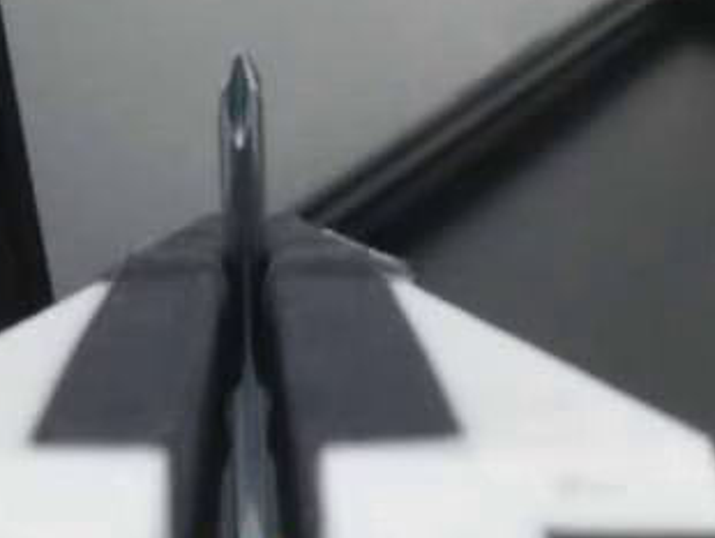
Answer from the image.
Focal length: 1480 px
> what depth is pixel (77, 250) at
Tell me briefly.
45.6 centimeters.
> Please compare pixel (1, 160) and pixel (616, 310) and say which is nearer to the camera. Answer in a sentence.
Pixel (1, 160) is the nearer one.
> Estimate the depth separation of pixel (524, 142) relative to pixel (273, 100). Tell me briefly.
8.5 centimeters, approximately.
